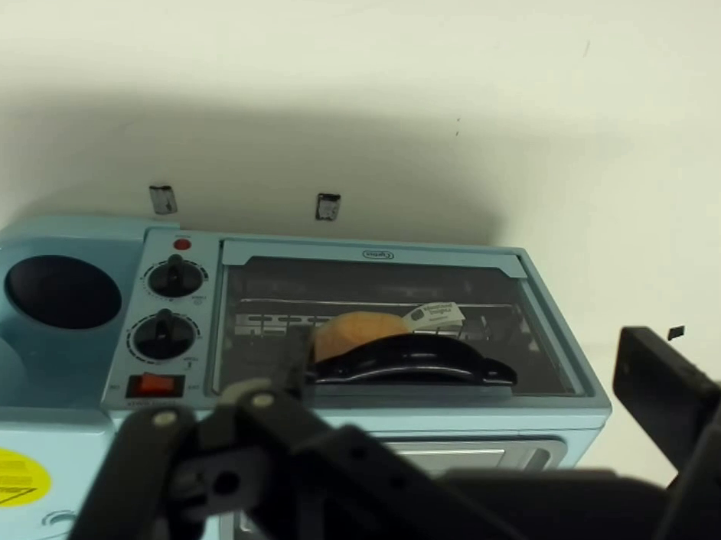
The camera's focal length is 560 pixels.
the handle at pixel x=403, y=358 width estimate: 30 millimetres.
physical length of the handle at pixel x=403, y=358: 106 millimetres.
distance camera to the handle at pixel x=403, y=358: 336 millimetres.
